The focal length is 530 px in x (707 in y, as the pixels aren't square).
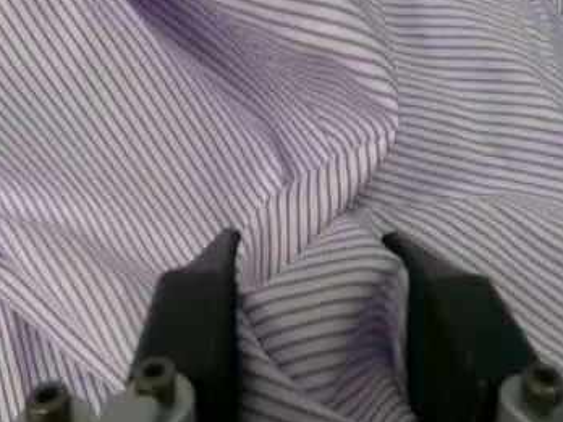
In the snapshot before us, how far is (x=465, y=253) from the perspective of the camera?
167 millimetres

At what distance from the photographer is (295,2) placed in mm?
156

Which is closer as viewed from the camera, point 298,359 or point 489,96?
point 298,359

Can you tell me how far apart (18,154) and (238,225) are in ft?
0.230

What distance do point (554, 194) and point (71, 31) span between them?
0.162m

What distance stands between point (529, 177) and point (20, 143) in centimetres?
16.8

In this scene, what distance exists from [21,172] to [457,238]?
137mm

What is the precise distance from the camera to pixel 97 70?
159 mm

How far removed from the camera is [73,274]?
14.6cm

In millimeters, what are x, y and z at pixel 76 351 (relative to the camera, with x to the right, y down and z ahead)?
(-57, 29, 141)

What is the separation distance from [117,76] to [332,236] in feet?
0.246

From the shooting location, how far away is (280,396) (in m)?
0.122

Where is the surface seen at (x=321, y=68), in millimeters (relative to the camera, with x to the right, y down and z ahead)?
(12, -31, 157)

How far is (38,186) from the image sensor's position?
15.8 centimetres

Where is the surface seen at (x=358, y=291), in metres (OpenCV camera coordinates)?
(0.020, 0.016, 0.134)

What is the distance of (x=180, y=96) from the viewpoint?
16.1 cm

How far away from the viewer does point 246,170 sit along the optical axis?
15.8cm

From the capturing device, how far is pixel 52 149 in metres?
0.159

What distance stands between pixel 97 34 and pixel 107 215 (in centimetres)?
4.1
